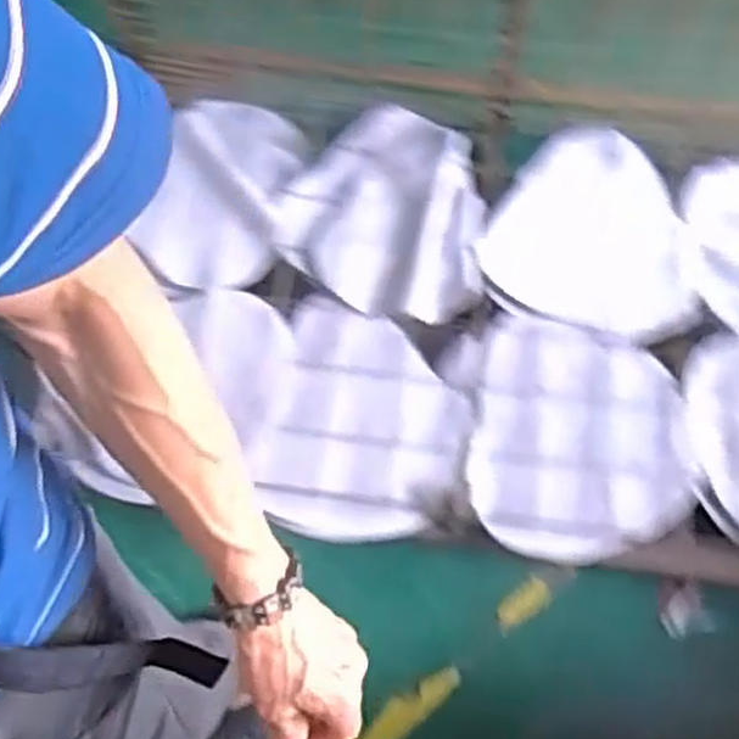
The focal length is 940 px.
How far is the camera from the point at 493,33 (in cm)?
119.4

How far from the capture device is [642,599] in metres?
1.424

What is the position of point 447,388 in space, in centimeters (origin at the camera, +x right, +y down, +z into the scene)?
(11.1, 2.8, 134.1)

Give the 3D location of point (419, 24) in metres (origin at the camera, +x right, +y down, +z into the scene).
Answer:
(0.064, -0.443, 1.200)

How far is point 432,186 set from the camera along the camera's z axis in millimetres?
1465

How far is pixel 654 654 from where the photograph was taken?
138.6 centimetres

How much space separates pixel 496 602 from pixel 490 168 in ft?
2.187

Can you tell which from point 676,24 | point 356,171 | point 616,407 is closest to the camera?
point 676,24

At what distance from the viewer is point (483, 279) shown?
140.1 centimetres

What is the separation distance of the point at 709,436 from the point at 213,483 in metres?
0.974

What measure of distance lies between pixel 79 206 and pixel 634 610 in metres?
1.284

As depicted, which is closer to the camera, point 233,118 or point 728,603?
point 728,603

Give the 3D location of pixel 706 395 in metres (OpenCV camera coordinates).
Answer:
(0.476, 0.036, 1.333)

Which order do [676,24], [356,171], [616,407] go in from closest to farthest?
[676,24] < [616,407] < [356,171]

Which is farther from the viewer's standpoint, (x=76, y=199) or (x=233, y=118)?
(x=233, y=118)

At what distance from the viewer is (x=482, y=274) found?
140.3 centimetres

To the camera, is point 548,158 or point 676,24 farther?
point 548,158

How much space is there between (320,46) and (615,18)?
415 mm

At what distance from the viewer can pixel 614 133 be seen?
4.910 feet

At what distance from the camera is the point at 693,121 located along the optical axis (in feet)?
4.821

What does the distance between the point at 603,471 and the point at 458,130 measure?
611 millimetres

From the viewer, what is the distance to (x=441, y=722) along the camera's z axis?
141.6 cm

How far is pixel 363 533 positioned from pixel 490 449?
20.9cm
